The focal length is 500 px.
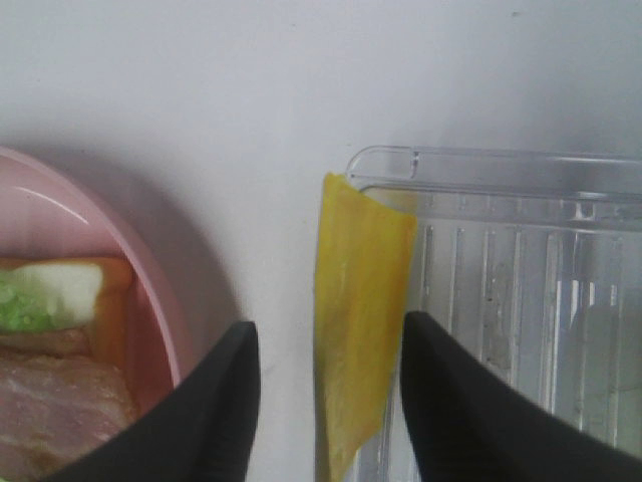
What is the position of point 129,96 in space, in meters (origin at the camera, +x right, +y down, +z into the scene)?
(-0.080, -0.052, 0.210)

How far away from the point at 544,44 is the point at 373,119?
67 millimetres

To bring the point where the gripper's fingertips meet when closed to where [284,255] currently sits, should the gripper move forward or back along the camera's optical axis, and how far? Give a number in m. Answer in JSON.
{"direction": "forward", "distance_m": 0.075}

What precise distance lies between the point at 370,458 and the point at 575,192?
12.1 cm

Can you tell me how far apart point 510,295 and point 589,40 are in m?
0.096

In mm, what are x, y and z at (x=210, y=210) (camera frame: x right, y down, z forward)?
(-45, -5, 201)

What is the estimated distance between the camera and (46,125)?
0.217 m

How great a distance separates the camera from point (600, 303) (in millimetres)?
176

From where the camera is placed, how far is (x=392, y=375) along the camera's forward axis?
0.600 feet

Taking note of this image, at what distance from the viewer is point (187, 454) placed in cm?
6.7

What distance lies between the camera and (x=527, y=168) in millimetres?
184

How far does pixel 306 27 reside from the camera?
198 mm

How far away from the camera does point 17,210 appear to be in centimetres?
20.4

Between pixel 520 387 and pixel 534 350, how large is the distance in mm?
14

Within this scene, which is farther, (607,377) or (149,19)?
(149,19)

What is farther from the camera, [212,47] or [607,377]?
[212,47]

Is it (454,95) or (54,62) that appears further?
(54,62)

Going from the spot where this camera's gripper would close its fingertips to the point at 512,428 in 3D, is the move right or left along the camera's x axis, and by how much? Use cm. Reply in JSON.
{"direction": "right", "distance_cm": 2.7}

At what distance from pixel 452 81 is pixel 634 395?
12.6cm

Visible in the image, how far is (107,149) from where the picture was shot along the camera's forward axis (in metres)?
0.211

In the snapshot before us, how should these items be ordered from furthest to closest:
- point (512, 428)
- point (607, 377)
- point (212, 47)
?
point (212, 47)
point (607, 377)
point (512, 428)

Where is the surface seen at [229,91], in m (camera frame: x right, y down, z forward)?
(-0.037, -0.052, 0.201)

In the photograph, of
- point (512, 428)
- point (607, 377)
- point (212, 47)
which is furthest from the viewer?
point (212, 47)

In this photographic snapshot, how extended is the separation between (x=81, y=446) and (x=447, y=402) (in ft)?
0.444

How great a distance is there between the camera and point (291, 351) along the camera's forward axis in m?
0.194

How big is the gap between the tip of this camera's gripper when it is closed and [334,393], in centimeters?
1.2

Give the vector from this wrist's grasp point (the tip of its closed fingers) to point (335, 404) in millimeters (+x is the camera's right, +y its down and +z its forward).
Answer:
(3, 14, 6)
